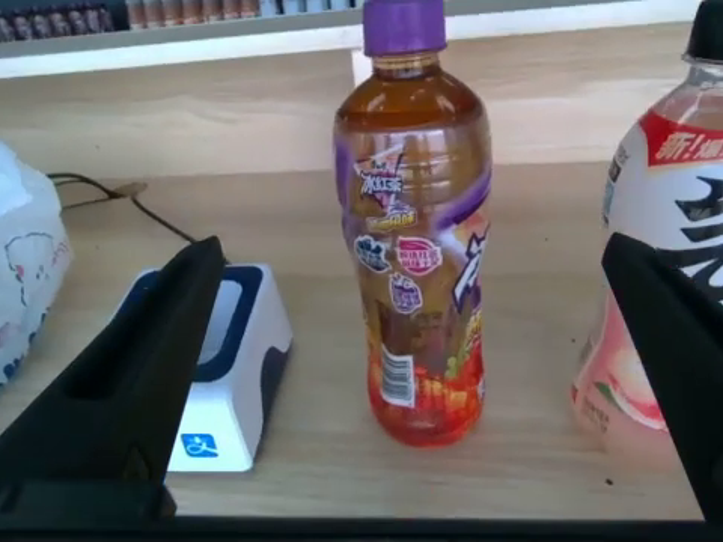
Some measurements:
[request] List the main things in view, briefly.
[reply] Two bottles, white-and-blue device, plastic bag, cable, gripper fingers
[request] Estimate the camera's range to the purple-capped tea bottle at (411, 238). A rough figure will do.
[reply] 187 millimetres
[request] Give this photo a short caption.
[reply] Gripper facing drinks on a counter
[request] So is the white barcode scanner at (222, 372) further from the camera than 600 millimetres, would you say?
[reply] nope
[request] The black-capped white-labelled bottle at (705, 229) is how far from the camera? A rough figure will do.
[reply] 159 millimetres
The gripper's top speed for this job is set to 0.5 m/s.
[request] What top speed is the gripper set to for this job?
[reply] The gripper's top speed is set to 0.5 m/s.
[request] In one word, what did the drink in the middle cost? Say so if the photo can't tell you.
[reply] Unknown
